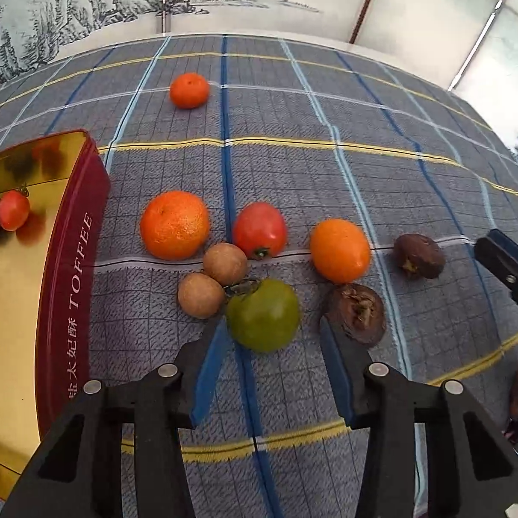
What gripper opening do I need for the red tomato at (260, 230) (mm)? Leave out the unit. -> 31
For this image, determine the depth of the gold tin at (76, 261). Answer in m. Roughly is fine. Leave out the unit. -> 0.12
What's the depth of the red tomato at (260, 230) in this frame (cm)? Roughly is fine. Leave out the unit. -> 15
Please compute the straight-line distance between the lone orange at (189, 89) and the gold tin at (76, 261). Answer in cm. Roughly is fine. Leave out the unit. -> 18
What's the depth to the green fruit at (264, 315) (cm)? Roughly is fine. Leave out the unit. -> 12
